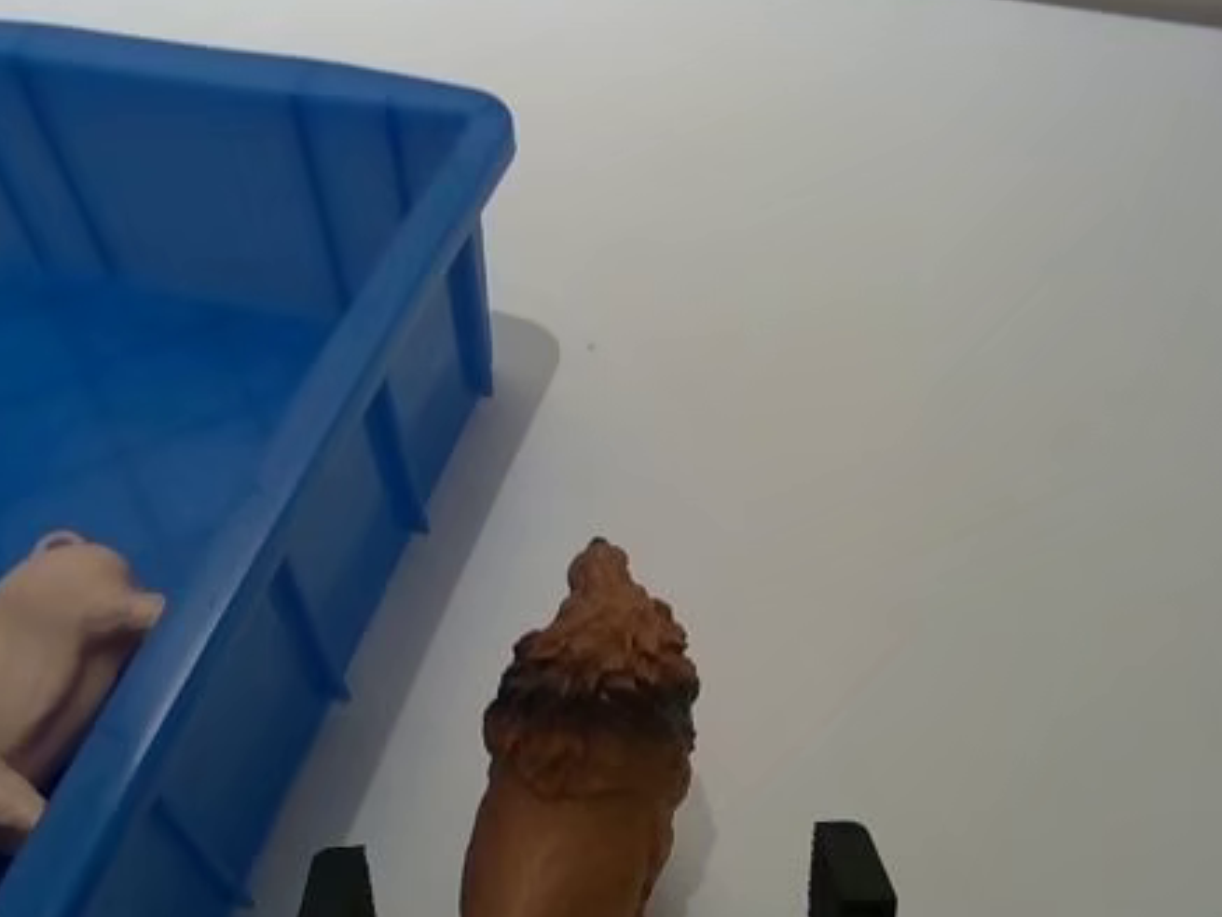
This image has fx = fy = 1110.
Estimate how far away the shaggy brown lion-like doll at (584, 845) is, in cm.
17.7
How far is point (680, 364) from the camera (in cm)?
29.7
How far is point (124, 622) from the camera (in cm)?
21.7
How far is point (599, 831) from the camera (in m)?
0.164
